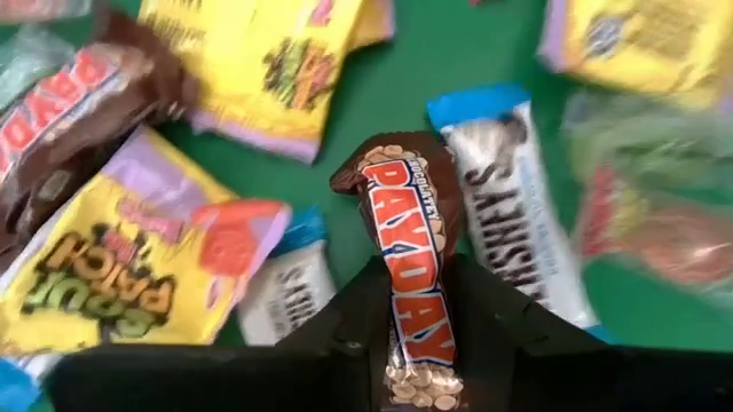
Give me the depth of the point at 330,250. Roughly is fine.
Approx. 13 cm.
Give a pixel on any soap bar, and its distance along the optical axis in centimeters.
Not in frame.
